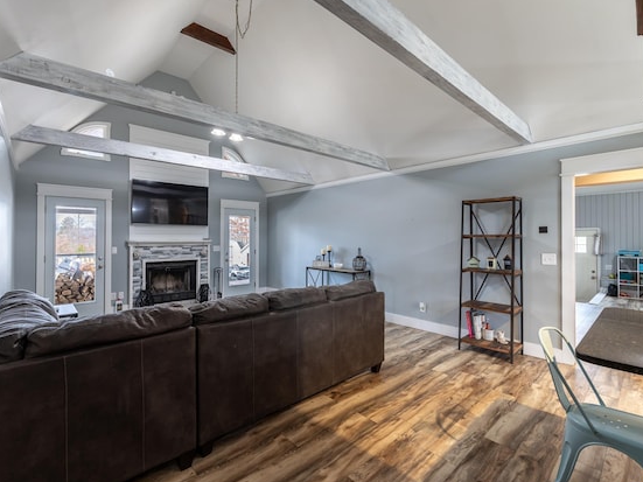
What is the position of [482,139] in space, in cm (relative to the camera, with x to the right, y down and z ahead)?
(200, -126, 399)

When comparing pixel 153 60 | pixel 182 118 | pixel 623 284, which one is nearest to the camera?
pixel 182 118

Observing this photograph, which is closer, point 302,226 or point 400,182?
point 400,182

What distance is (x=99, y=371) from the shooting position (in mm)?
1506

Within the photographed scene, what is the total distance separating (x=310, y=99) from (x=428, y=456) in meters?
4.49

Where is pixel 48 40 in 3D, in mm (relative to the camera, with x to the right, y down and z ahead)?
(-1939, -1422, 2184)

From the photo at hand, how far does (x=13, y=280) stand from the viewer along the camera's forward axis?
449cm

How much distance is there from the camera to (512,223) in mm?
3625

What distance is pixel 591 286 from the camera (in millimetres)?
7969

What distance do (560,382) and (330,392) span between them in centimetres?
169

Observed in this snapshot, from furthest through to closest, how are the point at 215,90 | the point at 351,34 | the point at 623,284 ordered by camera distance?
the point at 623,284, the point at 215,90, the point at 351,34

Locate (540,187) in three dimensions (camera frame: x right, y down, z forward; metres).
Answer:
(2.49, -0.61, 3.66)

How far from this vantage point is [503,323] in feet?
13.0

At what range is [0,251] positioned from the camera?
2.87m

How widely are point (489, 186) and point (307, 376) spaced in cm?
325

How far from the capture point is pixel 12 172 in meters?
3.92

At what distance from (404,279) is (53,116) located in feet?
16.6

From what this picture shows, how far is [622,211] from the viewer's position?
774 centimetres

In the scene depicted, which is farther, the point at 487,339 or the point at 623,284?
the point at 623,284

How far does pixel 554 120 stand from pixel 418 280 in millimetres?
2511

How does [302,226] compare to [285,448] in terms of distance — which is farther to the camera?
[302,226]

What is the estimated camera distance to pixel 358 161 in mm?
4503

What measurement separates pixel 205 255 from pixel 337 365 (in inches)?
183
